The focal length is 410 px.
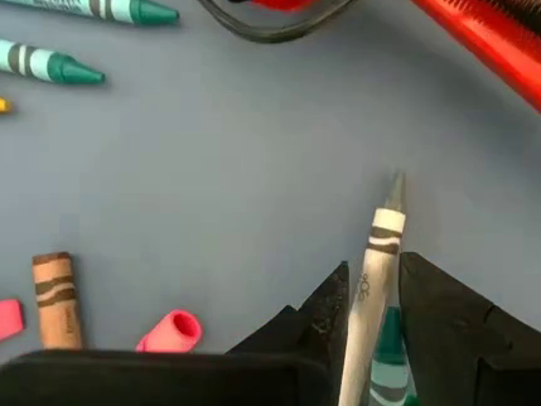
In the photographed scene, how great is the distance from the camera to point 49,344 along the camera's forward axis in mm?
113

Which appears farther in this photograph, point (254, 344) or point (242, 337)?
point (242, 337)

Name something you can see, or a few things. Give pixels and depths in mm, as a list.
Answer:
- grey crayon (383, 228): 105 mm
- teal crayon (387, 357): 95 mm

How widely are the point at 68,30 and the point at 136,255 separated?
7.1 centimetres

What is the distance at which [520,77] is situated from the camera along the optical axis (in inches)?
3.26

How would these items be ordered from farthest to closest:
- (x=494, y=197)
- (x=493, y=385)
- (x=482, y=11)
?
(x=494, y=197), (x=482, y=11), (x=493, y=385)

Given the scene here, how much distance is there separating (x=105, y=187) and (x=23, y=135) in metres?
0.029

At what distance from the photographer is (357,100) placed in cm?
11.8

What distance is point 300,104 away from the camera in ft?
0.393

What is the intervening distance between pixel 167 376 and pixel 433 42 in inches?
4.70

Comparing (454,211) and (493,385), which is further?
(454,211)

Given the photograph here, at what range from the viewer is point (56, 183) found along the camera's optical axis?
0.124 metres

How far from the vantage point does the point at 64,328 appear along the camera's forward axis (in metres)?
0.114

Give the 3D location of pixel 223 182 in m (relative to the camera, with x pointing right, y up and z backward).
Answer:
(-0.013, 0.006, -0.119)

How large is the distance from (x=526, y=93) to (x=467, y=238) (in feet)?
0.141

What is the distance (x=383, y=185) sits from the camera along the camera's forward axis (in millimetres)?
114

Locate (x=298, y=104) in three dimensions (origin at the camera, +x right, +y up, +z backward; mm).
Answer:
(8, 29, -120)

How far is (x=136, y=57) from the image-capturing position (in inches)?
4.99
